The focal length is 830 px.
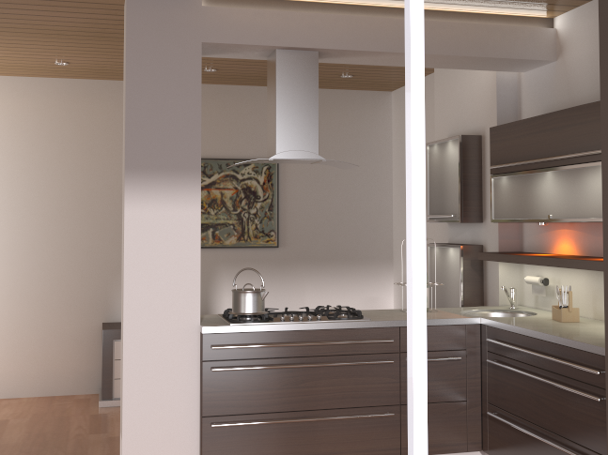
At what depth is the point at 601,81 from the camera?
352 centimetres

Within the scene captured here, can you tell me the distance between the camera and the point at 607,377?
11.6 feet

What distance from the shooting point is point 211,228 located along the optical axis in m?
7.43

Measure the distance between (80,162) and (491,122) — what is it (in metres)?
3.59

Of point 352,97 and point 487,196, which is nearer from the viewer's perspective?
point 487,196

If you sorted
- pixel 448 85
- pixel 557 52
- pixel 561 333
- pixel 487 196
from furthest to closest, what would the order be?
pixel 448 85
pixel 487 196
pixel 557 52
pixel 561 333

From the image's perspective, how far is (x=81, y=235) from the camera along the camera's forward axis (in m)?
7.18

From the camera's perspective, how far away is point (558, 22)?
16.3ft

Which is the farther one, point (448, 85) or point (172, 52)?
point (448, 85)

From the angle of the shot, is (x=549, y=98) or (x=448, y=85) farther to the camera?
(x=448, y=85)

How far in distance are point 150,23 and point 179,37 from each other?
0.17 m

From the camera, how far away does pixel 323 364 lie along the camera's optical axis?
453 centimetres

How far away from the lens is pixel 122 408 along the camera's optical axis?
14.4 feet

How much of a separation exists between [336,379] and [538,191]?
1526mm

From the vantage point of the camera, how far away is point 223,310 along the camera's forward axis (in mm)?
7469

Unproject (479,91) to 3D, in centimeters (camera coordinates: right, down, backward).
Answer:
(121, -94, -568)

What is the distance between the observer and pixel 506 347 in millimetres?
4491

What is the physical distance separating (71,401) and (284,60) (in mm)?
3729

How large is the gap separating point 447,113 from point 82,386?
3.82 meters

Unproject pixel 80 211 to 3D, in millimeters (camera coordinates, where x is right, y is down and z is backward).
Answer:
(-1915, -139, -7174)

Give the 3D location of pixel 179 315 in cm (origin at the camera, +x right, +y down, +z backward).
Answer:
(-66, 47, -445)

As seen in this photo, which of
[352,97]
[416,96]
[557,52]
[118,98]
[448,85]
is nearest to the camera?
[416,96]

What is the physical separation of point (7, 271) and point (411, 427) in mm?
6451
